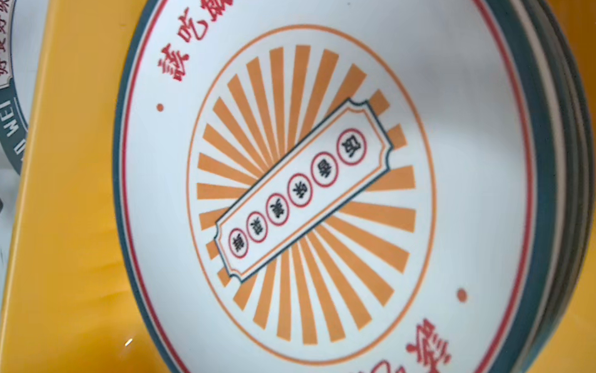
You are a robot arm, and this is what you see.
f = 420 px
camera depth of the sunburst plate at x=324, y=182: 14.2 cm
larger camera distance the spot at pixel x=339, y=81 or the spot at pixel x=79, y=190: The spot at pixel x=79, y=190
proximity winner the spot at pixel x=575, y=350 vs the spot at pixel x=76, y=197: The spot at pixel x=575, y=350
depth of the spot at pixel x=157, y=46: 17.0 cm
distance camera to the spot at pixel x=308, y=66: 14.1 cm
